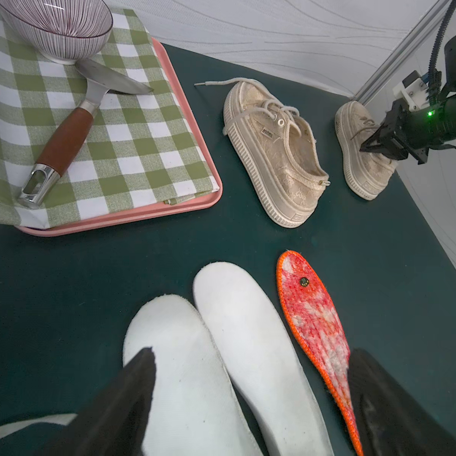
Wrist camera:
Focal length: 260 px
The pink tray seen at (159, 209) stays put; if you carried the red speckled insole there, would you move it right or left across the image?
left
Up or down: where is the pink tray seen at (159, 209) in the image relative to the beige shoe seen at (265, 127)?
down
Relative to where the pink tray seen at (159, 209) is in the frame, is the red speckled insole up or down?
down
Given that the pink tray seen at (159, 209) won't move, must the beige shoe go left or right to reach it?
left
